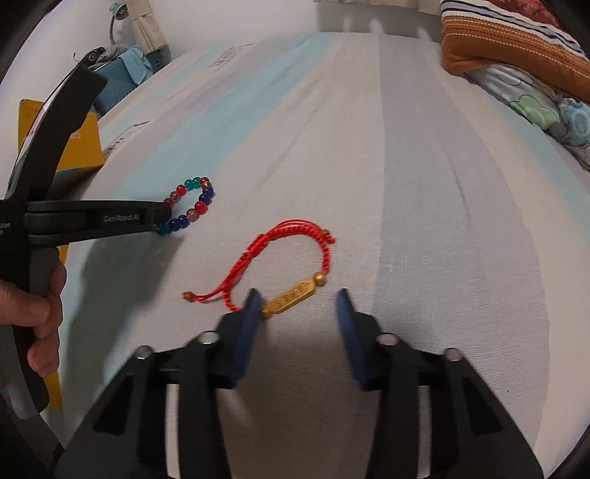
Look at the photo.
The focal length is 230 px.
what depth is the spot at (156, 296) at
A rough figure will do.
132mm.
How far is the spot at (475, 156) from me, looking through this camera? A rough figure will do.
188mm.
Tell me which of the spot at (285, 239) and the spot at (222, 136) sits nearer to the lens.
The spot at (285, 239).
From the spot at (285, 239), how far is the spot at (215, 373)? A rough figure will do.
97mm.
